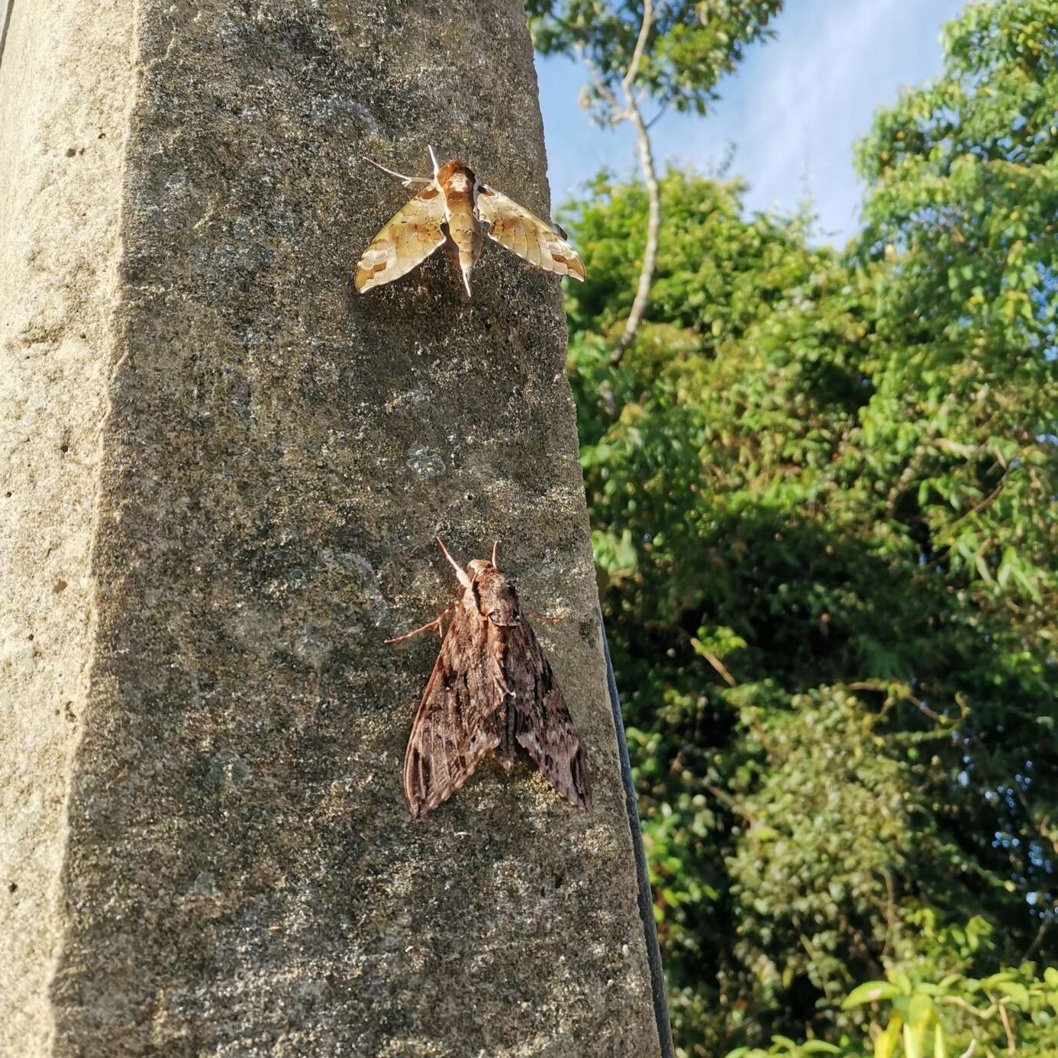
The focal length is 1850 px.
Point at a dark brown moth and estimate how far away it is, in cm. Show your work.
Pixel: (489, 698)
Edges: (477, 558), (501, 767)
Size in the image = sqrt((501 - 477)**2 + (767 - 558)**2) = 210 px
Physical size ~ 5.5 cm
Distance from the camera = focal length * physical size / size in the image = 1850 * 5.5 / 210 = 48.5 cm
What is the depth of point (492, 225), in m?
0.54
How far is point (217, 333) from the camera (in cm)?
49.9
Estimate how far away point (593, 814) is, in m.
0.49
